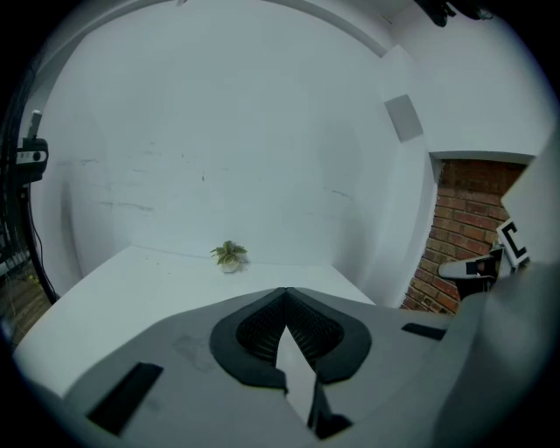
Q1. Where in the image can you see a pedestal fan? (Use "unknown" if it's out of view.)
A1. unknown

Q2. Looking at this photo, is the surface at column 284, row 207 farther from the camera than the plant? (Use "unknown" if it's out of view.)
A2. yes

